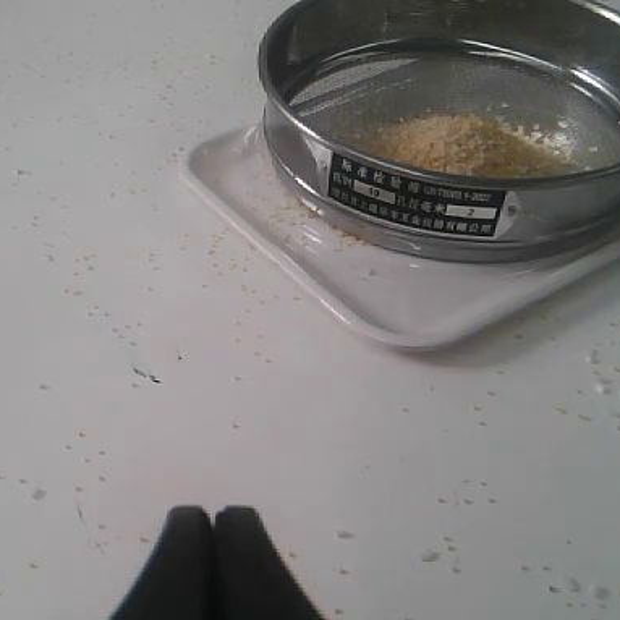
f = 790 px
### how much do we translate the arm in the plane normal to the approach direction to target the small dark label @ (394, 198)
Use mm. Roughly is fine. Reply in plain English.
Centering the claw on the small dark label @ (394, 198) means moving it 81 mm right and 14 mm up.

### My fingers vs the white tray @ (402, 300): how far apart, left to right (mm)? Roughly is fine. Reply in plain English.
The TCP must translate sideways to align with the white tray @ (402, 300), by 86 mm right.

### How far do I shift left or right to line up with the sieve @ (567, 72) (mm)? Roughly is fine. Reply in plain English.
To line the gripper up with the sieve @ (567, 72), it needs to move 200 mm right.

### My camera shows the sieve @ (567, 72); should I move up or down in this frame to point straight at it? Reply in plain English.
In the wrist camera frame, the gripper points at the sieve @ (567, 72) by going up.

### If the gripper moves 600 mm in the direction it points, is it still short of the sieve @ (567, 72), or not? Write 1 for yes and 0 for no.
0

